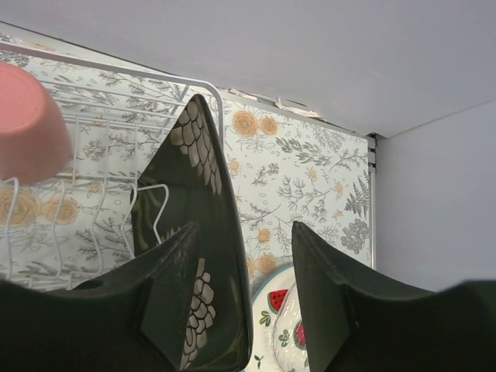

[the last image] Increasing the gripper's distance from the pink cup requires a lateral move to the right.
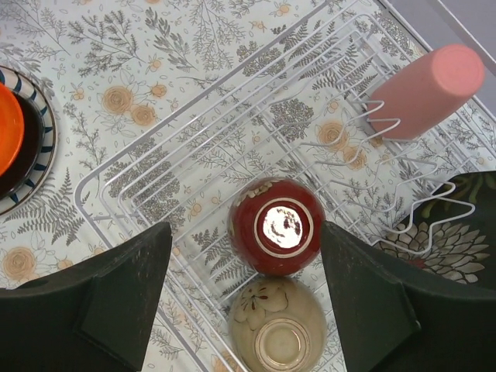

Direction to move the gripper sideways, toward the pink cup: right.
